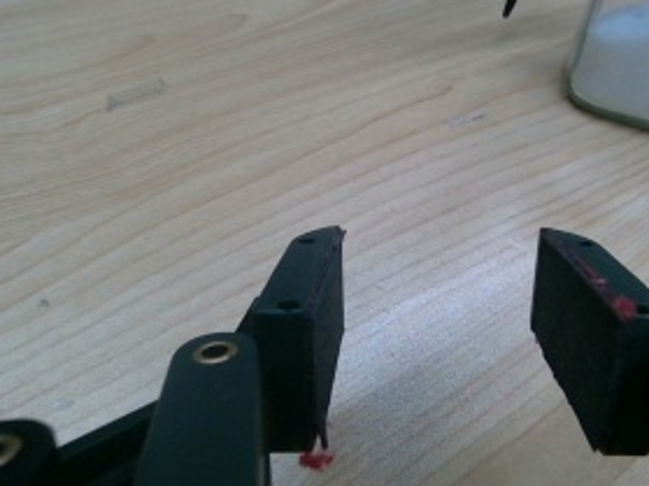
Distance of pixel (x=252, y=375) from camera < 2.9 centimetres? Answer yes or no.

No.

How far off is pixel (x=345, y=108) from whoever took this picture? [centimetres]

19.2 centimetres.

How much further from the lens than pixel (x=587, y=305) is pixel (x=345, y=447)? [centimetres]

3.9 centimetres.

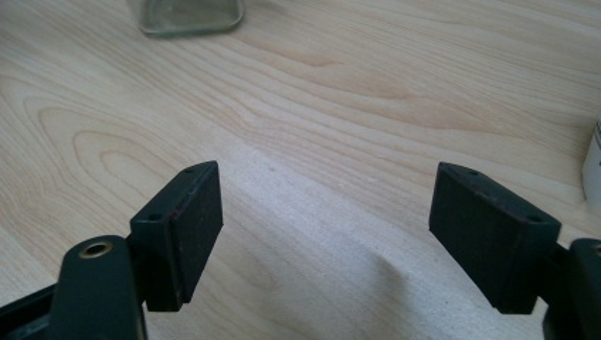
Distance of pixel (x=306, y=129) from camera < 11 centimetres? Answer yes or no.

No.

How far off is pixel (x=70, y=88) from whoever took this picture? [centimetres]

17.0 centimetres.

How much further from the lens than pixel (x=434, y=295) is pixel (x=457, y=47)? [centimetres]

9.4 centimetres.

